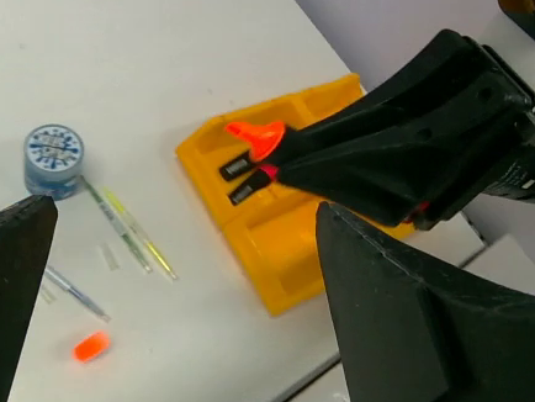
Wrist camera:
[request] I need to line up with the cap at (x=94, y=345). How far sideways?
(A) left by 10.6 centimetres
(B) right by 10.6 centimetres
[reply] (A)
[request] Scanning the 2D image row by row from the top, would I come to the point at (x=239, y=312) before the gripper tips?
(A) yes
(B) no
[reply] (B)
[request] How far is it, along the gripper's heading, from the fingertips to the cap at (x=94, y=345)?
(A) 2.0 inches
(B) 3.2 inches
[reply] (B)
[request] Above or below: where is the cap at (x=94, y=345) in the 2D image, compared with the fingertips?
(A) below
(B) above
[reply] (A)
